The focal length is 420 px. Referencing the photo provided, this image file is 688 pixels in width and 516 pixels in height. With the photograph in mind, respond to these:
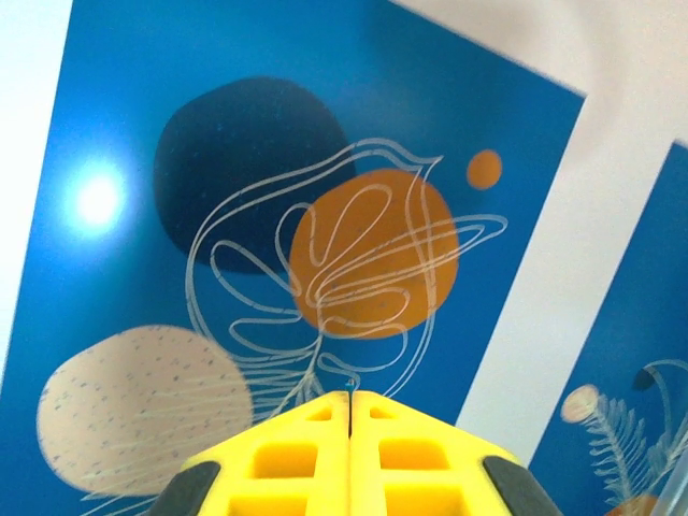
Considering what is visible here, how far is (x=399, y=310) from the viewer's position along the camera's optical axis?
401 mm

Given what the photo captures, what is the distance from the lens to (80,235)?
31.2cm

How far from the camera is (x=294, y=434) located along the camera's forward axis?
0.07m

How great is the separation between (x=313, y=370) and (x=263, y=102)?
23.6 cm

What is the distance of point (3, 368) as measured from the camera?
322 millimetres

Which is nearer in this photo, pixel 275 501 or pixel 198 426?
pixel 275 501

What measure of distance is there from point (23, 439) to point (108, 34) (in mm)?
320

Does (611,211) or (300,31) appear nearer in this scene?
(300,31)

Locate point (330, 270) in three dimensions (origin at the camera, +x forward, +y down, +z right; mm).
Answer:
(372, 11, -12)

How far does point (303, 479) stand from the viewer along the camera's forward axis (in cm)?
6.0

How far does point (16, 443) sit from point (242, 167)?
11.38 inches

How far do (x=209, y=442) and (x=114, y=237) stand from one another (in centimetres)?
20.3

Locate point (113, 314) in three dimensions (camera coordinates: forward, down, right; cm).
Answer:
(33.3, 4.5, -18.4)

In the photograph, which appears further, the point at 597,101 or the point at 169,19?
the point at 597,101

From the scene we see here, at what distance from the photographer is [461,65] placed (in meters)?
0.36

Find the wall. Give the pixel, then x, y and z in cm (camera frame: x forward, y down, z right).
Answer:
[538,258], at (42.8, 0.1, 19.6)

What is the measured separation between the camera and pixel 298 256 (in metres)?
0.36

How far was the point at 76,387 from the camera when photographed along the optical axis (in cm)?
34.0
